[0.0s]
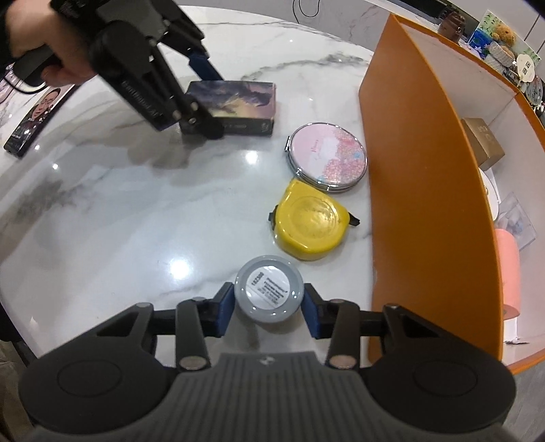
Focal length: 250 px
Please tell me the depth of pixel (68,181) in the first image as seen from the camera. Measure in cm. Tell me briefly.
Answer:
20.3 cm, roughly.
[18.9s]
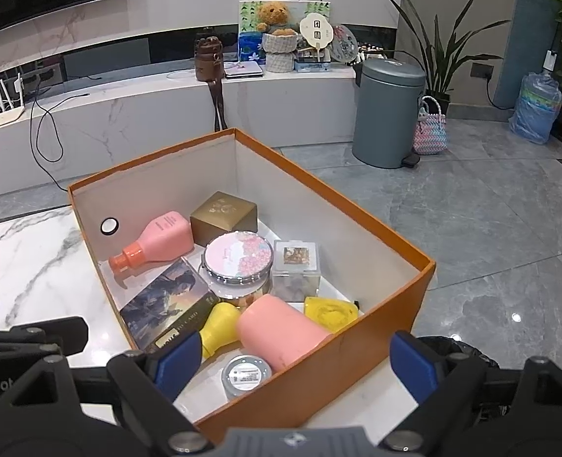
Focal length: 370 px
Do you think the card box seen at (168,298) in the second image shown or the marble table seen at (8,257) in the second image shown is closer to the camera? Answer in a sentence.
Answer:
The card box is closer to the camera.
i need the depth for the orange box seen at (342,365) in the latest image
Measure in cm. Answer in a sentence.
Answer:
That's 25.3 cm.
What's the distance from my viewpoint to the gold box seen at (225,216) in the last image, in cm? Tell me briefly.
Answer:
About 41.4 cm.
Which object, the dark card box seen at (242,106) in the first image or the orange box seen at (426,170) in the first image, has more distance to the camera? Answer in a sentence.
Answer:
My answer is the dark card box.
